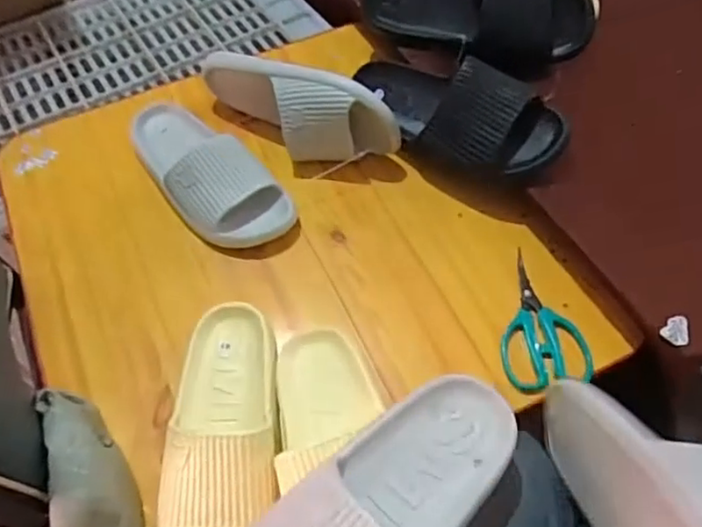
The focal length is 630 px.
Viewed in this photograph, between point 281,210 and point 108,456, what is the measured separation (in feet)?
1.019

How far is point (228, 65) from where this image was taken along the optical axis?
0.770m

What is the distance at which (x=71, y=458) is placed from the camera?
0.535m

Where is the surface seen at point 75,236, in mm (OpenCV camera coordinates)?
(-322, -31, 739)

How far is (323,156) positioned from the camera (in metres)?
0.739

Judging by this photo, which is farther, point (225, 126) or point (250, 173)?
point (225, 126)

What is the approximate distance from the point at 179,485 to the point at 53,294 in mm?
290

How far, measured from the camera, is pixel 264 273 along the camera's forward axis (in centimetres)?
70.1

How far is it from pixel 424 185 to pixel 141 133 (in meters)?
0.358

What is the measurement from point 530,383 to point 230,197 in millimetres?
374

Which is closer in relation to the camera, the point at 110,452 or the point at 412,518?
the point at 412,518

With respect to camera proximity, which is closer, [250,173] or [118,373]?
[118,373]

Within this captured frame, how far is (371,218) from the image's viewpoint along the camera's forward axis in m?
0.726

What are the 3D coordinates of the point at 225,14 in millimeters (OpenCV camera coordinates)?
(-205, -408, 1038)

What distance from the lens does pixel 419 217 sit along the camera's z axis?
72.9cm

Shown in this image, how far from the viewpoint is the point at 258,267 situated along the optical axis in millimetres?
703

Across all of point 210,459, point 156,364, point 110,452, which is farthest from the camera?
point 156,364

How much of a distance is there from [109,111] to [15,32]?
1.100 ft

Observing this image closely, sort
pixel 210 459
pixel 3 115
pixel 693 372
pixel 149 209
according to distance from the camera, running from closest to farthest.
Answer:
pixel 210 459
pixel 149 209
pixel 3 115
pixel 693 372

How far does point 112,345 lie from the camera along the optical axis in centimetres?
65.9

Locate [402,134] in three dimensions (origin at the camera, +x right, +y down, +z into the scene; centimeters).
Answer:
(6.1, -15.2, 74.6)

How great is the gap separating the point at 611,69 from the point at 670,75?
2.88 inches

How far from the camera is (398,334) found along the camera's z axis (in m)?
0.654
